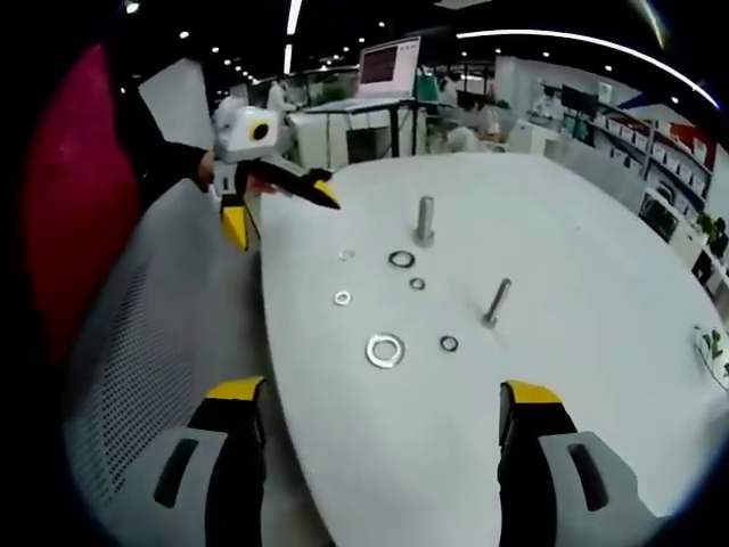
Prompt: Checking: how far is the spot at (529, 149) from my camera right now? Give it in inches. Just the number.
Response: 92.0

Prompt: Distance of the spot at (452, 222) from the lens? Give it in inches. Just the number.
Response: 14.7

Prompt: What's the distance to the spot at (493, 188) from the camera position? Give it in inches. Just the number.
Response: 19.1

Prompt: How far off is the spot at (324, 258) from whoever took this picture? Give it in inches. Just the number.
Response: 12.7

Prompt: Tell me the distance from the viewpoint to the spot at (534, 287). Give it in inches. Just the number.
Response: 10.4

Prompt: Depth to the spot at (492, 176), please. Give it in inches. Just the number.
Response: 21.6

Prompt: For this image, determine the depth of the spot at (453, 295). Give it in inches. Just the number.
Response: 10.4

